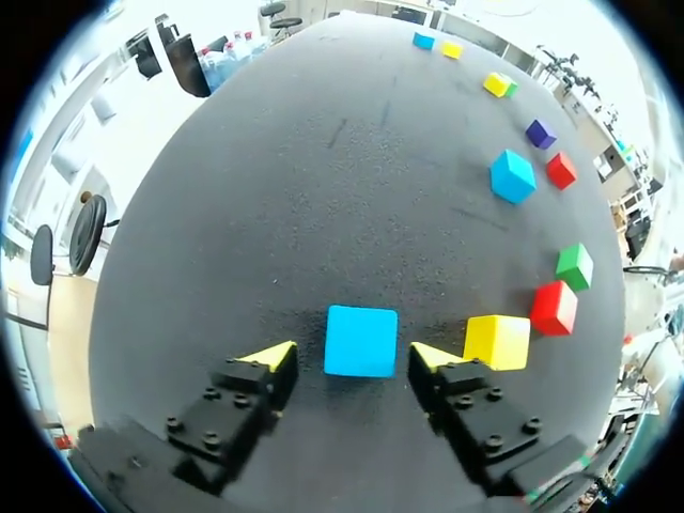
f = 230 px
**Find the distance between the blue cube at (362, 340) and point (188, 254). I need it in millimeters.**
127 mm

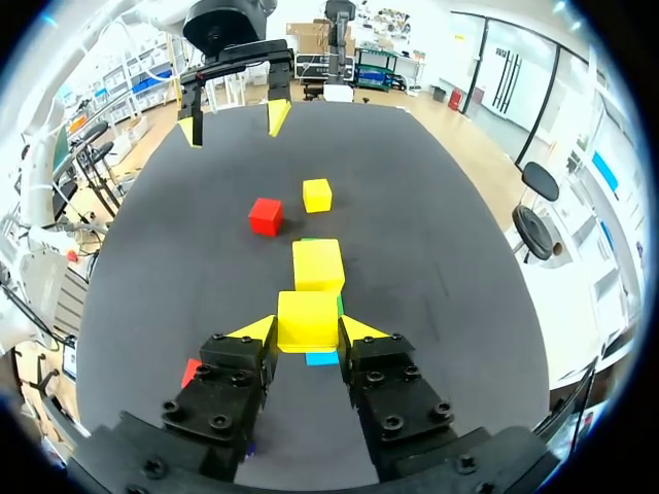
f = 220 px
**Find the distance between point (390, 97) and point (157, 291). I need it in millimeters.**
3818 mm

